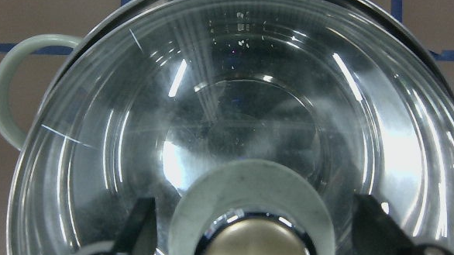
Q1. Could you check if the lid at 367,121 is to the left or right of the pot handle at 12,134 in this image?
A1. Right.

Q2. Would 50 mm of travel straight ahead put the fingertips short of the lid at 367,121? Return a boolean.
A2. True

